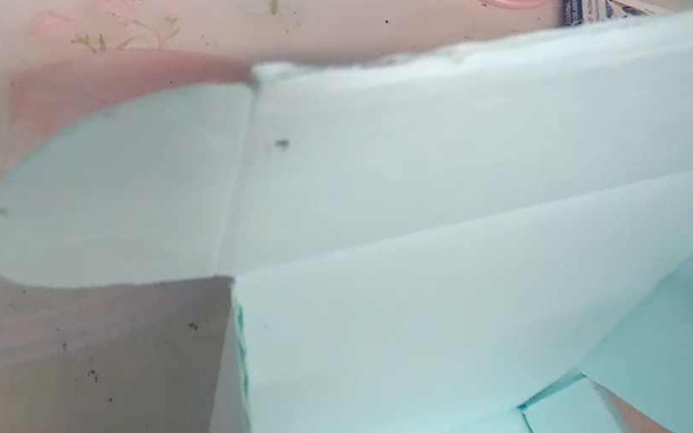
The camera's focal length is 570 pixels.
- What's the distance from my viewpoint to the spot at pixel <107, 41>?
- 28.9cm
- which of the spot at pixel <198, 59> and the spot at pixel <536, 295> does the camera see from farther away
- the spot at pixel <198, 59>
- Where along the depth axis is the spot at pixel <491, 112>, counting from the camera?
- 9.0cm
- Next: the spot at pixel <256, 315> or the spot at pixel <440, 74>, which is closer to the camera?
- the spot at pixel <440, 74>
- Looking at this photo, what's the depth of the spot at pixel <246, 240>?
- 8.9cm
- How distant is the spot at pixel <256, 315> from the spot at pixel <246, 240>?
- 2.4cm
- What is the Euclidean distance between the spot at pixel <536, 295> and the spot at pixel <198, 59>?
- 21.5cm
